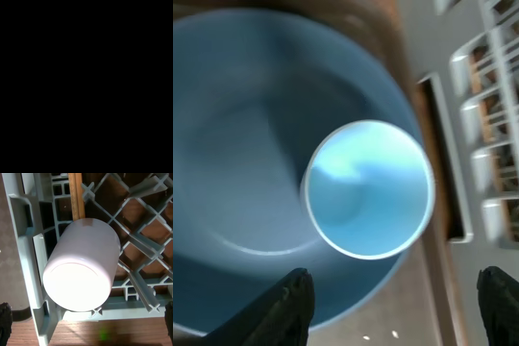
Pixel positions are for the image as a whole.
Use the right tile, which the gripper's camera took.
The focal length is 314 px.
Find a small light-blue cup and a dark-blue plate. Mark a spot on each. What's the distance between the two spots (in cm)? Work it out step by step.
Small light-blue cup: pixel (370, 188), depth ≈ 23.2 cm
Dark-blue plate: pixel (189, 164), depth ≈ 20.8 cm
Offset across the image ≈ 12.1 cm
Depth offset = 23.2 - 20.8 = 2.4 cm
Straight-line distance = √(offset across the image² + depth offset²) = √(12.1² + 2.4²) = 12.3 cm
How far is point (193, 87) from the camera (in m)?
0.201
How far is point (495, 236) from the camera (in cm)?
24.6
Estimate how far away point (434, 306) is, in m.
0.281
